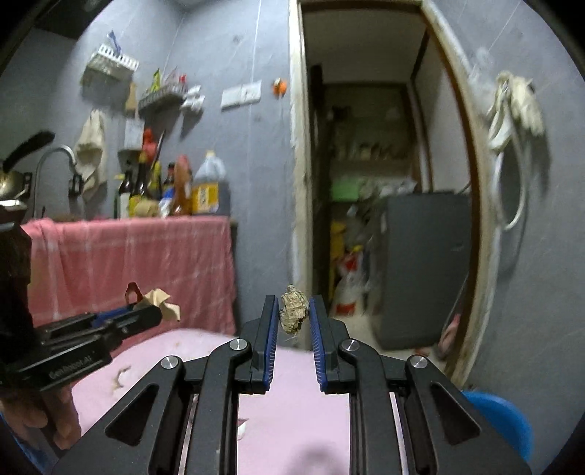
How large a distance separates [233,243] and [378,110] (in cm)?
187.0

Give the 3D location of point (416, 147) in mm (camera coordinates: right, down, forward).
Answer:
(1102, -839, 1613)

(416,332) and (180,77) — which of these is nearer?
(180,77)

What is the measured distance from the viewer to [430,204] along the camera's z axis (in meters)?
0.938

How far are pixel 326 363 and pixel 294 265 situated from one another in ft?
2.287

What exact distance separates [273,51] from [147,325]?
3.378 feet

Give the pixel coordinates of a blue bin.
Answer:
(501, 417)

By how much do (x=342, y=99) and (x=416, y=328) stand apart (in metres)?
2.029

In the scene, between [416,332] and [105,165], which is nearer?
[105,165]

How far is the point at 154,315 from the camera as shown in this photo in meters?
0.150

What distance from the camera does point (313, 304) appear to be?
0.361 ft

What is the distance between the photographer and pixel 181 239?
0.503 m

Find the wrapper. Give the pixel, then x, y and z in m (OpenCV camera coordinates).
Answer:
(161, 301), at (-0.108, 0.049, 0.161)

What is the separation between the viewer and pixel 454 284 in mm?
936

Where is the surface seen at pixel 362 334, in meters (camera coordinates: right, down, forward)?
(0.461, 0.577, 1.302)

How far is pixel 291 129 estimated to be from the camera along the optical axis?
0.716 metres

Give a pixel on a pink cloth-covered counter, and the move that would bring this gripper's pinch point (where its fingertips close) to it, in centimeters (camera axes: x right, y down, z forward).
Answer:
[139, 263], offset (-30.5, 0.3, 24.8)

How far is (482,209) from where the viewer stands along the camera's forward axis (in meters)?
0.598

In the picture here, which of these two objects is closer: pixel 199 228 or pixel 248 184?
pixel 199 228

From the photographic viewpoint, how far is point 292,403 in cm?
23.9
